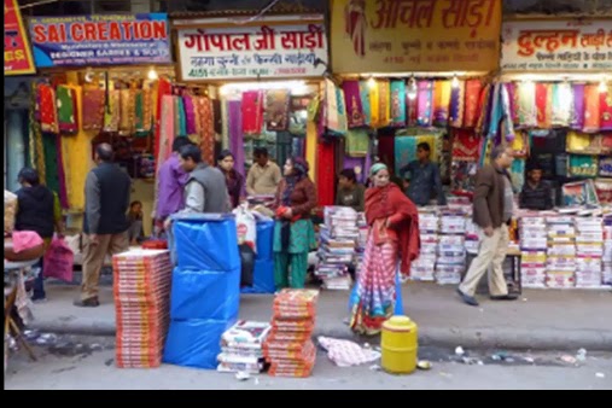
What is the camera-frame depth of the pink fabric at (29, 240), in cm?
555.5
